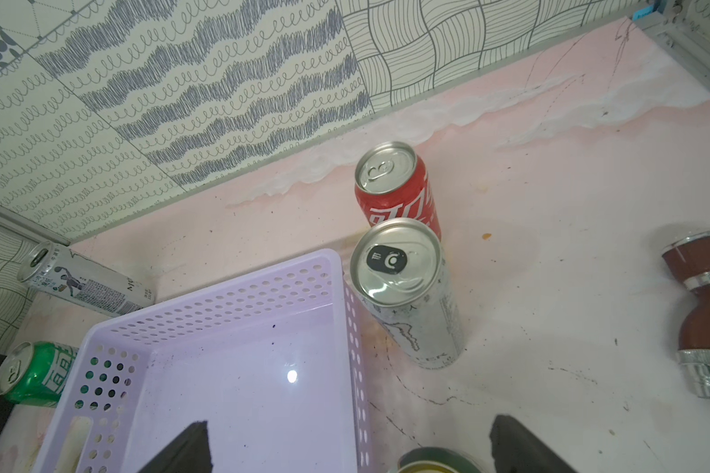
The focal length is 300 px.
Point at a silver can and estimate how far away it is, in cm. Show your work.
Location: (399, 271)
Edge pixels: (365, 306), (450, 285)
Span in pixels = sqrt((450 - 365)^2 + (306 - 285)^2) = 88 px
Real span: about 4.9 cm
Depth = focal length * real span / span in pixels = 300 * 4.9 / 88 = 16.7 cm
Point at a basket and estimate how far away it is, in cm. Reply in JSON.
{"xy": [243, 355], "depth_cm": 36.2}
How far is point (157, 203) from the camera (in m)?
0.650
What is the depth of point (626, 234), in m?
0.266
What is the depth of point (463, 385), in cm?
26.2
